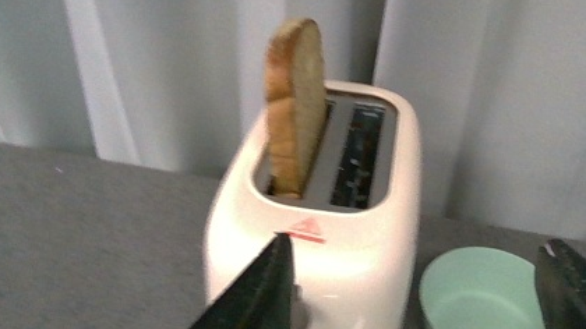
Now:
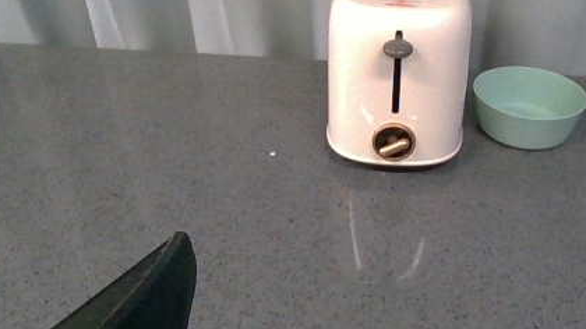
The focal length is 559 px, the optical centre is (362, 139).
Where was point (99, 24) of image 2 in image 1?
out of view
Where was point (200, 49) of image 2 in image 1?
[99, 151]
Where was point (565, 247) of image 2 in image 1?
out of view
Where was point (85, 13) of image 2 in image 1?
out of view
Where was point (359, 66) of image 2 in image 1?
hidden
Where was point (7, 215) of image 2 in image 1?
out of view
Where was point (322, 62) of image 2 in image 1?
hidden
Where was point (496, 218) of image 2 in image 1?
out of view
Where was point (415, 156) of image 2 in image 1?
out of view
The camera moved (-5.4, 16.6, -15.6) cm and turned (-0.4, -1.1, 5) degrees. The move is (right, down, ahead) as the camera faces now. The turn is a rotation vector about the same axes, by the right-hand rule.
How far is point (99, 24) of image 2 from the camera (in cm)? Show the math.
In image 1: out of view, so can't triangulate
Depth ≈ 78.1 cm
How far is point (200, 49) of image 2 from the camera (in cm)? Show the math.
In image 1: (99, 151)
Lens distortion: small
With the camera's turn undone = (99, 151) rotated by (0.4, 1.1, -5) degrees = (114, 169)
Shift in y = 169 - 49 = 120 px
Pixels from centre = 169 - 139 = 30 px
Depth = (focal length * move down - pixels from centre * move ahead) / shift = (559 * 16.6 - 30 * (-15.6)) / 120 = (9279.4 - (-468)) / 120 = 9747.4 / 120 = 81.2 cm
